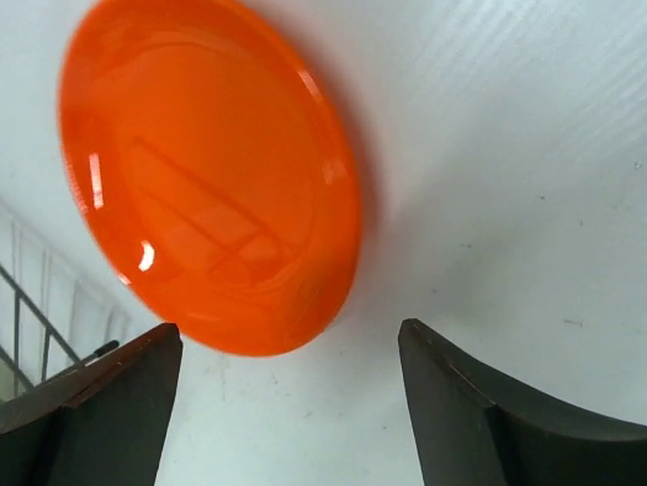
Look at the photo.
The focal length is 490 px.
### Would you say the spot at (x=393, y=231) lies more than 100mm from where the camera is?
Yes.

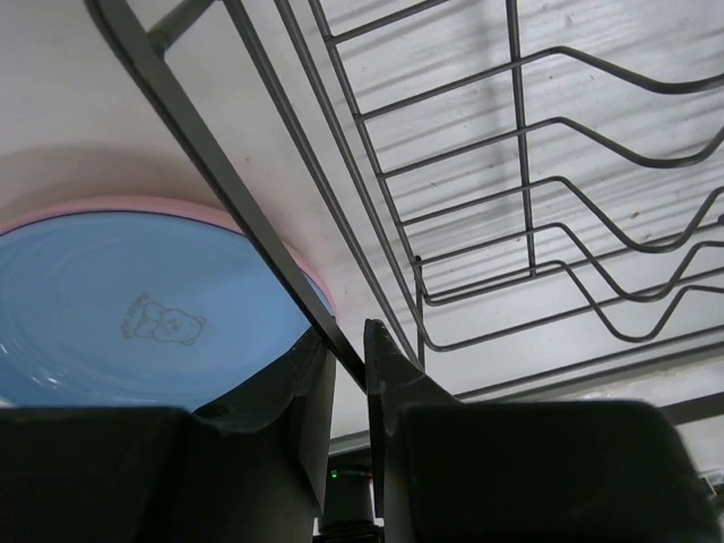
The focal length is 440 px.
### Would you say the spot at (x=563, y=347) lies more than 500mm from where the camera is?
No.

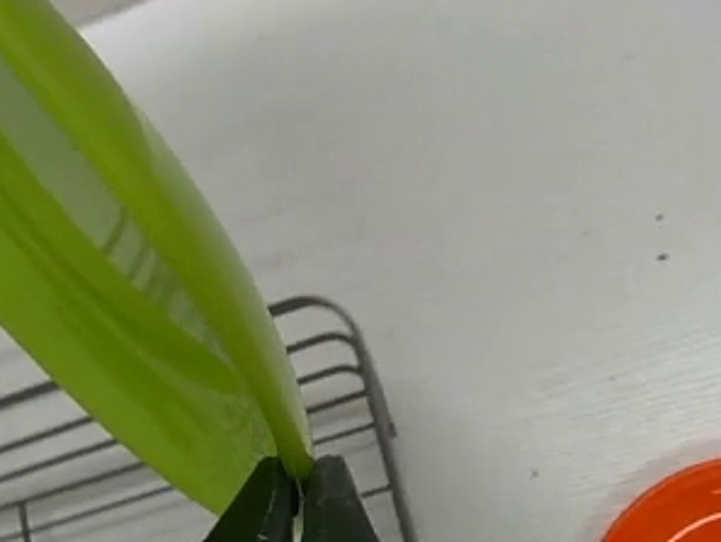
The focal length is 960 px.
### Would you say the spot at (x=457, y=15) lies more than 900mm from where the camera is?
No.

